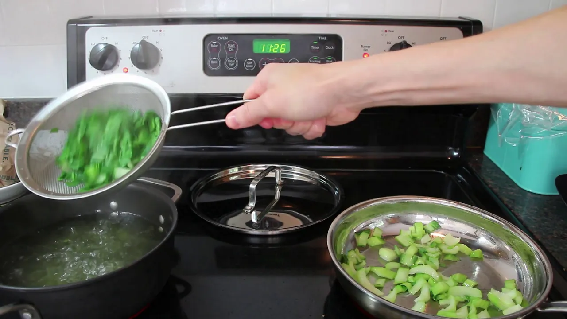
longest side of the oven control panel at pixel 236,50 - 0.631 m
farthest of the skillet with vegetables and the oven control panel at pixel 236,50 - the oven control panel
length (the stainless steel pot lid) - 0.248 m
